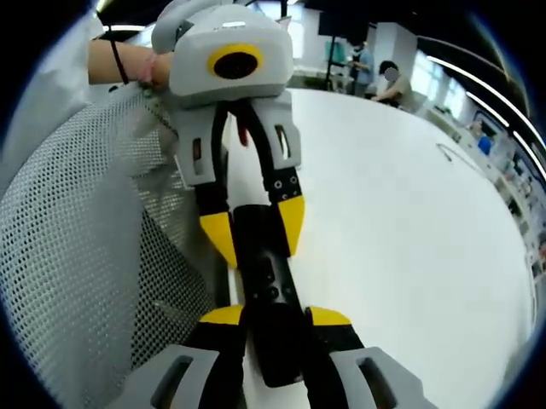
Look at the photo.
Tell me whether the surface at (409, 263) is closer to the camera than the remote seen at (266, 281). Reply YES or NO.
Answer:
NO.
The surface at (353, 254) and the surface at (310, 132): which one is nearer to the camera?
Answer:
The surface at (353, 254).
does the surface at (422, 198) sit further than 11 centimetres away from the lens
Reply YES or NO.
Answer:
YES.
Say which is more distant from the camera: the surface at (307, 106) or the surface at (319, 274).
Answer:
The surface at (307, 106).
I'm wondering how far the surface at (319, 274) is from the remote seen at (266, 281).
Answer:
4.8 centimetres.
What is the depth value of the surface at (368, 196)?
Answer:
19.8 centimetres.
